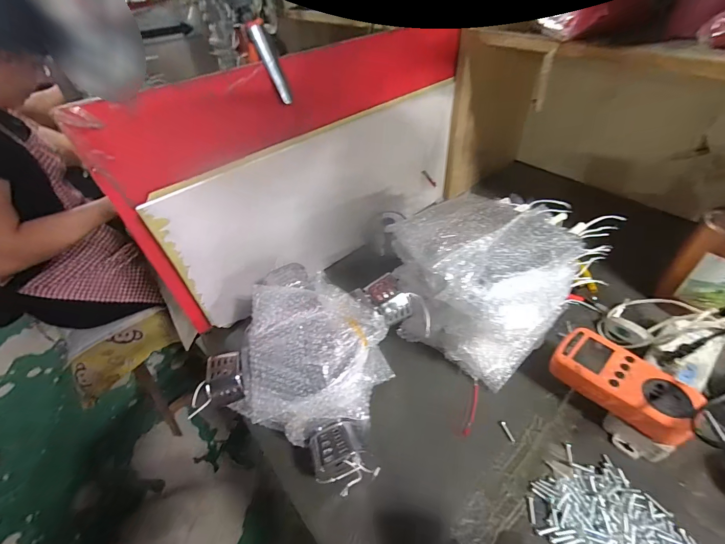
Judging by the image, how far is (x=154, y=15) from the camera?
48.62 inches

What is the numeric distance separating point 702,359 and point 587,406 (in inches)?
5.94

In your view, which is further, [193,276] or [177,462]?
[177,462]

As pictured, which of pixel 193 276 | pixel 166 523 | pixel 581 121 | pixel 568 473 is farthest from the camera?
pixel 166 523

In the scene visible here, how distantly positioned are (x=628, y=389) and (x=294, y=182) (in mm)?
480

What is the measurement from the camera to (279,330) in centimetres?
38.4

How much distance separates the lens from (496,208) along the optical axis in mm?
414

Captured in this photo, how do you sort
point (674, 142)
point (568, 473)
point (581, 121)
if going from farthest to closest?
1. point (581, 121)
2. point (674, 142)
3. point (568, 473)

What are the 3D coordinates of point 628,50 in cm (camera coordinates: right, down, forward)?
(32.2, -26.7, 40.9)

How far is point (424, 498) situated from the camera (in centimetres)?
35.1

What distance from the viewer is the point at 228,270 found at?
0.496 m

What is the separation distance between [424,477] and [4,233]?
81.4 centimetres

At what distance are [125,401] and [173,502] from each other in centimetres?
45.4

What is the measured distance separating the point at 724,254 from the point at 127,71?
3.949 ft

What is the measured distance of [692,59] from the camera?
1.211 ft

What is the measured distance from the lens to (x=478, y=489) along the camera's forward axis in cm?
35.1

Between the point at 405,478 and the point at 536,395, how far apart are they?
0.190 metres

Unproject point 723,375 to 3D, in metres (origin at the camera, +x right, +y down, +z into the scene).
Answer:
(0.455, 0.130, 0.426)

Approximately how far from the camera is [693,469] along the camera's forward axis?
34.6cm

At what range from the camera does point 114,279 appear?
2.849 ft

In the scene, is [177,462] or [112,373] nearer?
[112,373]

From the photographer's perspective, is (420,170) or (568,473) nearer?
(568,473)

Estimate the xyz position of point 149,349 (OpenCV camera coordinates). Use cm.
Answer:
(-55.0, 20.0, 87.2)
